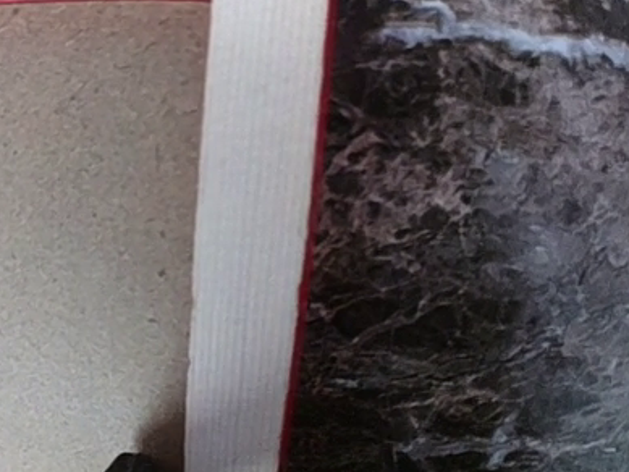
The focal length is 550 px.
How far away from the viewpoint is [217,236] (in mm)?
93

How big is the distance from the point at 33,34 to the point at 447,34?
7.5cm

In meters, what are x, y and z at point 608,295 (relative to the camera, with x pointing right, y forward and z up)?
(0.055, 0.093, -0.012)

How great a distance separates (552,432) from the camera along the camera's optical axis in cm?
10.0

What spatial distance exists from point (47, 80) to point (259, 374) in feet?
0.219

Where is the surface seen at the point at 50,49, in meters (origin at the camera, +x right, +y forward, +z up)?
(-0.048, 0.090, 0.034)

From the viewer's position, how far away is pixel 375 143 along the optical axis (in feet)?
0.300

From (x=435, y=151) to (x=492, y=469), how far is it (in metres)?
0.065

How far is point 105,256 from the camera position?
0.097m

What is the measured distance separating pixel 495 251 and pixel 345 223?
2.7 cm

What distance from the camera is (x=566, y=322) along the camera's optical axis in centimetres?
9.5

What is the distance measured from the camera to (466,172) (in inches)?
3.59

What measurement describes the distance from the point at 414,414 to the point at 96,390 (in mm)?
63

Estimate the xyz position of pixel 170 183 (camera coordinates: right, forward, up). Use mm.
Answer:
(-25, 93, 9)

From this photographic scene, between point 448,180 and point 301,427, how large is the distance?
2.13 inches

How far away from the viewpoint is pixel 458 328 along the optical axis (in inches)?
3.82

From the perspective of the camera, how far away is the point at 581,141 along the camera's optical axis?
8.8cm

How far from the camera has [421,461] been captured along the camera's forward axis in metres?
0.103
